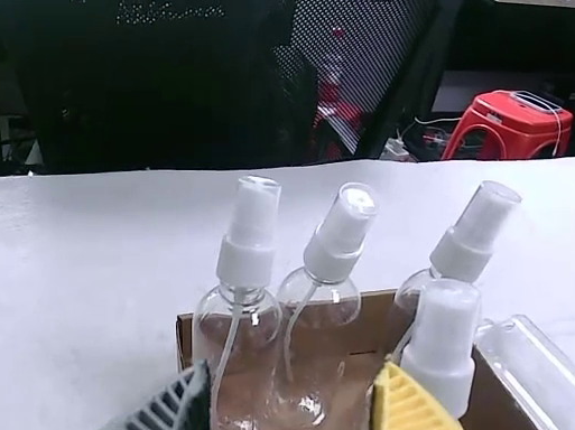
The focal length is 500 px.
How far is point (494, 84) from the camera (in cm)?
218.2
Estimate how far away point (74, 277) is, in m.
0.388
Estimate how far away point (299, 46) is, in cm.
53.8
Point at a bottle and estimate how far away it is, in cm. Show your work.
Location: (239, 316)
Edge pixels: (196, 308), (280, 323)
Apparent size = √((280 − 196)² + (323 − 308)²) = 85 px
True size ≈ 3.9 cm
Depth = focal length × true size ÷ apparent size = 500 × 3.9 ÷ 85 = 22.9 cm
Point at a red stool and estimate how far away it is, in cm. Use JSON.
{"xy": [522, 123], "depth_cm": 153.6}
